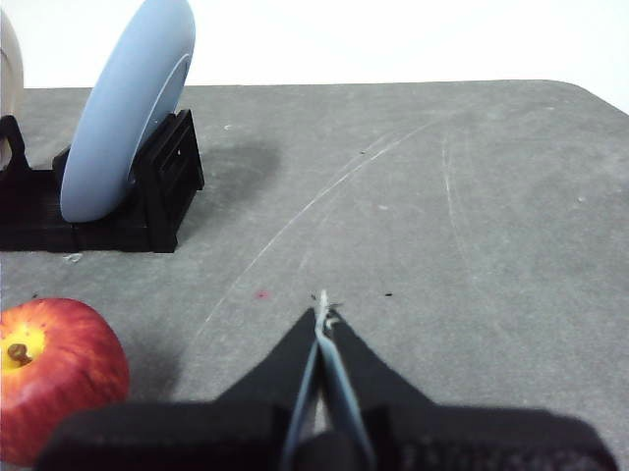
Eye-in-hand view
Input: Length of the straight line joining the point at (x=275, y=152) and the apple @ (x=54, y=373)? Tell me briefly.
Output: Somewhere around 36.6 centimetres.
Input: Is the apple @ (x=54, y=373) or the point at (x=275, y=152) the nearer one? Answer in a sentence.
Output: The apple @ (x=54, y=373) is nearer the lens.
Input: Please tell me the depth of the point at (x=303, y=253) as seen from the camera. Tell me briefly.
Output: 35.3 centimetres, roughly.
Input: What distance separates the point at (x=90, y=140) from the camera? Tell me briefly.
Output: Depth: 26.4 centimetres.
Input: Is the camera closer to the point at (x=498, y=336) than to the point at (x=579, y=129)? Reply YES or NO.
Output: YES
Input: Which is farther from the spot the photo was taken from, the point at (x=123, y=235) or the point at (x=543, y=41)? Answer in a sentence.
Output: The point at (x=543, y=41) is more distant.
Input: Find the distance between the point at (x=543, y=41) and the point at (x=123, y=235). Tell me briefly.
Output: Looks like 67.6 centimetres.
